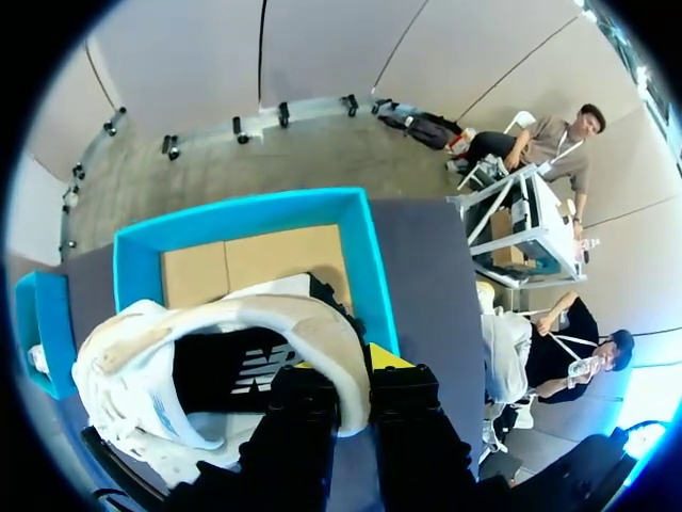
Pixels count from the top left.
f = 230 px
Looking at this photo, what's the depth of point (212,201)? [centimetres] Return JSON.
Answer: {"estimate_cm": 104.6}
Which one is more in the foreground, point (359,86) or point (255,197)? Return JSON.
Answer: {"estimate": "point (255,197)"}
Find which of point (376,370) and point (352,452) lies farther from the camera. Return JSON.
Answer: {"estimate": "point (352,452)"}
